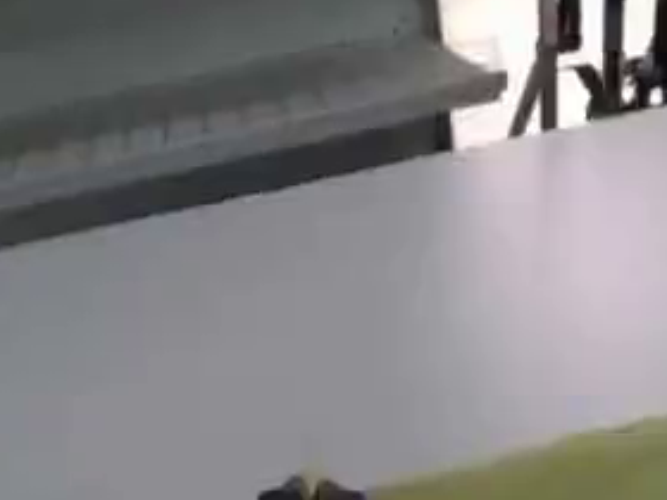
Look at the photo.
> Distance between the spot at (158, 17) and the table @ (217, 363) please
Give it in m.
Looks like 1.04 metres.
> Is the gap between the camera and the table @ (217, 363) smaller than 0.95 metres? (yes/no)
yes
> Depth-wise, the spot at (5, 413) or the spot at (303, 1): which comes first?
The spot at (5, 413) is nearer the lens.
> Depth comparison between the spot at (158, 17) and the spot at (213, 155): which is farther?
It's the spot at (158, 17).
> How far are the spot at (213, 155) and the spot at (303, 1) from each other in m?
They're about 0.43 metres apart.
